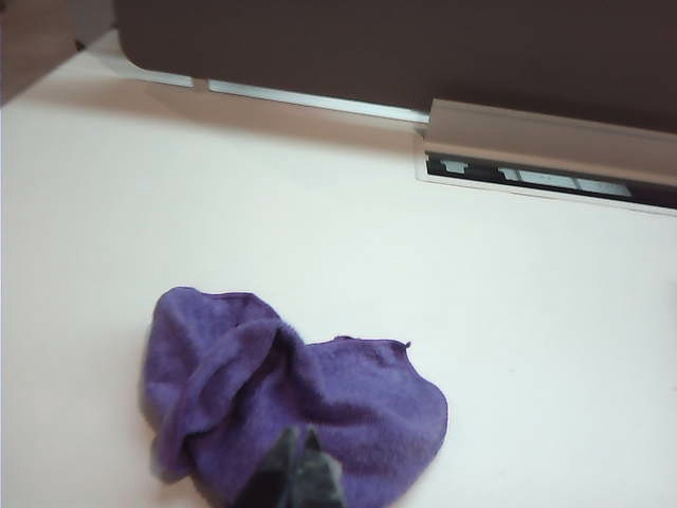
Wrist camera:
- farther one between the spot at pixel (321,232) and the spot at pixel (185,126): The spot at pixel (185,126).
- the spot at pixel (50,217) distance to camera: 0.44 m.
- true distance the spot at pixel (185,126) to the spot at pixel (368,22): 0.26 m.
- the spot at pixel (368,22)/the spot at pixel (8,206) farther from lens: The spot at pixel (368,22).
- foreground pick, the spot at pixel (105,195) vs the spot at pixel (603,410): The spot at pixel (603,410).
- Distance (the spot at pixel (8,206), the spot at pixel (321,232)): 0.29 m.
